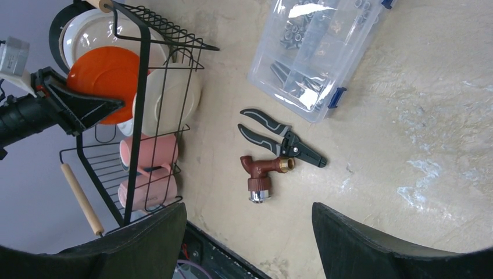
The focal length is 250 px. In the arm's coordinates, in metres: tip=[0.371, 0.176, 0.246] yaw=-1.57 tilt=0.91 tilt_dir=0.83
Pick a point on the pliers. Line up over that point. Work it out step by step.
Pliers: pixel (292, 148)
Going straight down, the gripper lands at: (374, 147)
Error right in the image ~ -0.116 m
Error up in the image ~ -0.015 m
Image right, in the arm's axes = (cos(yaw), sin(yaw)) = (cos(-1.57), sin(-1.57)) = (0.001, -1.000)
Image up, in the arm's axes = (-sin(yaw), cos(yaw)) = (1.000, 0.001)
Move = error right * image right + error up * image up = -0.116 * (0.001, -1.000) + (-0.015) * (1.000, 0.001) = (-0.015, 0.116) m
New position = tip + move = (0.371, 0.176) + (-0.015, 0.116) = (0.356, 0.292) m
Distance to move = sqrt((-0.015)**2 + 0.116**2) = 0.117 m
Lined up to begin with (within 0.02 m)? 0.117 >= 0.02, so no
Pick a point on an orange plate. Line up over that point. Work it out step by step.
Orange plate: pixel (103, 75)
Going straight down, the gripper lands at: (374, 147)
Error right in the image ~ -0.389 m
Error up in the image ~ 0.101 m
Image right, in the arm's axes = (cos(yaw), sin(yaw)) = (cos(-1.57), sin(-1.57)) = (0.001, -1.000)
Image up, in the arm's axes = (-sin(yaw), cos(yaw)) = (1.000, 0.001)
Move = error right * image right + error up * image up = -0.389 * (0.001, -1.000) + 0.101 * (1.000, 0.001) = (0.101, 0.389) m
New position = tip + move = (0.371, 0.176) + (0.101, 0.389) = (0.472, 0.565) m
Distance to move = sqrt(0.101**2 + 0.389**2) = 0.402 m
Lined up to begin with (within 0.02 m)? 0.402 >= 0.02, so no
